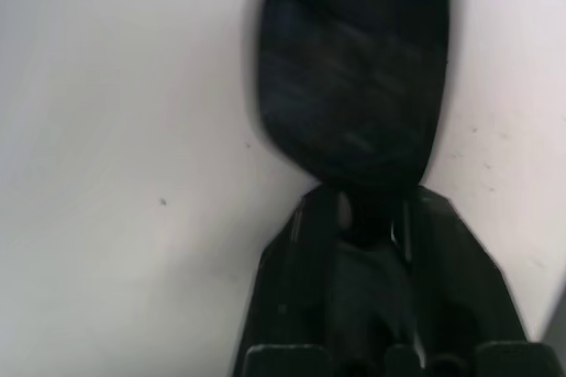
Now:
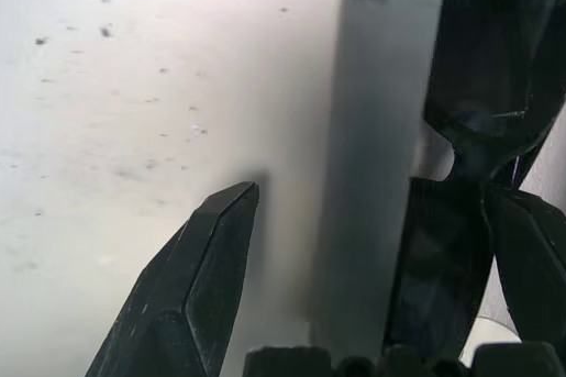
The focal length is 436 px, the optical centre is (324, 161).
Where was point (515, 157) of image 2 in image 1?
moved
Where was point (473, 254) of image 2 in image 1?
moved
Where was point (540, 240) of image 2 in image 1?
on the gripper
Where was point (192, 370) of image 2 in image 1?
on the gripper
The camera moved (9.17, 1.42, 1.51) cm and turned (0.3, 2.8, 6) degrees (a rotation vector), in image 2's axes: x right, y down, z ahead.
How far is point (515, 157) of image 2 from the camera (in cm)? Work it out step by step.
Match in image 1: it moved, so can't triangulate
Estimated depth: about 11.4 cm
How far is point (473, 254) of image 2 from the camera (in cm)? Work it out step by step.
Match in image 1: it moved, so can't triangulate
Estimated depth: about 11.8 cm
